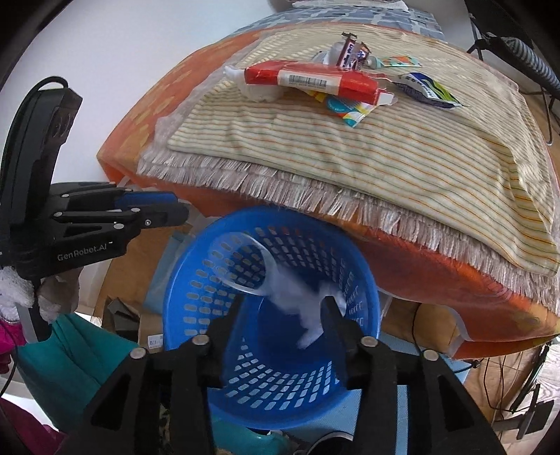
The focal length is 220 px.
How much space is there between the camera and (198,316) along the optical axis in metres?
0.290

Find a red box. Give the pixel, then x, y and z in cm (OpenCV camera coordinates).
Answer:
(311,79), at (2.8, -15.4, 15.8)

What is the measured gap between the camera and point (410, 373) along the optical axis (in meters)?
0.061

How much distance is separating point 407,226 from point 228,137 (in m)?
0.210

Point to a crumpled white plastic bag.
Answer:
(300, 300)

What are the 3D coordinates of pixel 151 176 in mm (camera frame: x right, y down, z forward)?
(-197, -100, 270)

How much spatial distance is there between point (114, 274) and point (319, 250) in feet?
2.839

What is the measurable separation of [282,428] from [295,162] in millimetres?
254

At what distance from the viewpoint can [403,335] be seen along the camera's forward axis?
0.364 metres

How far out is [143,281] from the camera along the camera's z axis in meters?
0.623

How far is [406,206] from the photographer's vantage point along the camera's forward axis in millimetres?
146

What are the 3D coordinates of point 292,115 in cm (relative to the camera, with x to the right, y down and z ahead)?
(1.2, -14.2, 20.9)

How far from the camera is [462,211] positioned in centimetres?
12.9

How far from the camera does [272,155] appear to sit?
19.6 centimetres

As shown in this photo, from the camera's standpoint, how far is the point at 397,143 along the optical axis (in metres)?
0.164

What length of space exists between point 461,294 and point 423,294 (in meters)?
0.066

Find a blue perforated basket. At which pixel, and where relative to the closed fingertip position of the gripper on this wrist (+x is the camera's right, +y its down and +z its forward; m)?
(196, 280), offset (-0.121, 0.015, 0.154)

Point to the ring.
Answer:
(244, 263)

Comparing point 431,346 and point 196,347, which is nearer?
point 196,347

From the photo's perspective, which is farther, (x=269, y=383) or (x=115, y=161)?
(x=115, y=161)

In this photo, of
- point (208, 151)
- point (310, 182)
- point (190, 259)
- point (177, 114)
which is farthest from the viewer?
point (177, 114)
